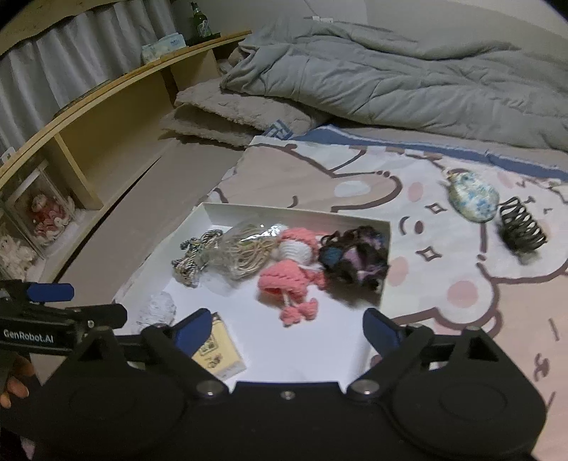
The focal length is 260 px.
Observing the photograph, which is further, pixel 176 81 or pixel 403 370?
pixel 176 81

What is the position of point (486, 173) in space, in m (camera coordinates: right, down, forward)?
(0.380, -0.142, 0.392)

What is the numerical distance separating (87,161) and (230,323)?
2.629ft

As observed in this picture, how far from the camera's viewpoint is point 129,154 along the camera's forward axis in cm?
80.1

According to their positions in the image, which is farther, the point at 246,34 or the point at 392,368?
the point at 246,34

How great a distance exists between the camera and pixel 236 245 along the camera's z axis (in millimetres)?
354

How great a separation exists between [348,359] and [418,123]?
1.947 ft

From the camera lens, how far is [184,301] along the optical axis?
1.163ft

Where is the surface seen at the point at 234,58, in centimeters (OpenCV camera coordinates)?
(-16.1, -55.2, 62.0)

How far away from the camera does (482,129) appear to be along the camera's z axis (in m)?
0.498

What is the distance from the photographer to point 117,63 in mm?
707

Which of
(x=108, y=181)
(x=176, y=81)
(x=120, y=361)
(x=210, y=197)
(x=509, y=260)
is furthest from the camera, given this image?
(x=176, y=81)

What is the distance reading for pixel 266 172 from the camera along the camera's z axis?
0.524m

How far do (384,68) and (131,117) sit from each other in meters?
0.906

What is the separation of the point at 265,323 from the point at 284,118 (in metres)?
0.534

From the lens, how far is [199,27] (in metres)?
0.874

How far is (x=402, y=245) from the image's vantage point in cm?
34.7

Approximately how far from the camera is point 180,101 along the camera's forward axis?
2.124ft

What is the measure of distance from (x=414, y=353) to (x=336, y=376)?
20.7cm

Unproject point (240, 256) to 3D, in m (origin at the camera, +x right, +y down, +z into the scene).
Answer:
(-0.064, 0.013, 0.346)

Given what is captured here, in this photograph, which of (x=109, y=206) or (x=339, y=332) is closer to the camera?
(x=339, y=332)

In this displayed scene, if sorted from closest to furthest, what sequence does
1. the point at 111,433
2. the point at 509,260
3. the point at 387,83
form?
1. the point at 111,433
2. the point at 509,260
3. the point at 387,83

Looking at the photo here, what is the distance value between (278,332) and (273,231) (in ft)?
0.449
